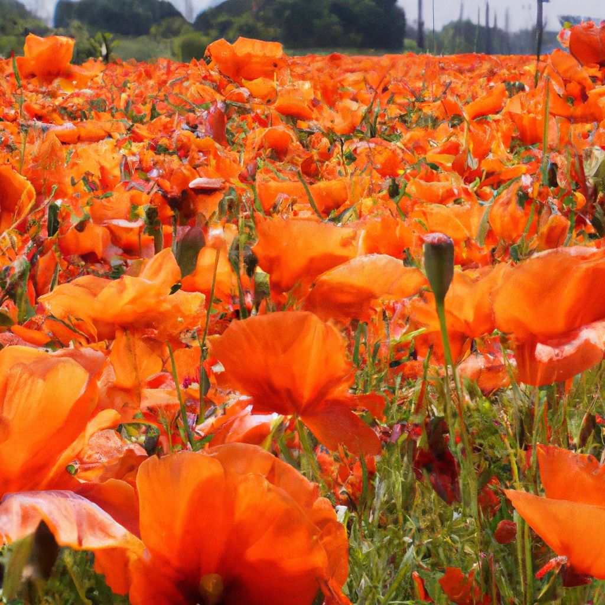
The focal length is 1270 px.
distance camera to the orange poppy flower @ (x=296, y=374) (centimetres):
51.2
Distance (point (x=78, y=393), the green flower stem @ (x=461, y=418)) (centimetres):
15.0
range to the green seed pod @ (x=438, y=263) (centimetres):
49.1
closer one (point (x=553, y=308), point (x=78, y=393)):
point (x=78, y=393)
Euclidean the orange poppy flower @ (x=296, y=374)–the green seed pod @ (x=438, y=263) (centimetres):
7.4
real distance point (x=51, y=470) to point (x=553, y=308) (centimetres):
22.5
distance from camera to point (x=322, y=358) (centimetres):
50.9
